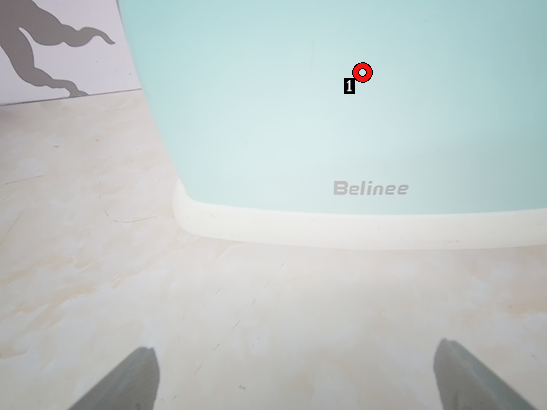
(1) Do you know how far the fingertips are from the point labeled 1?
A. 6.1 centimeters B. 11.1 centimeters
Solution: B.
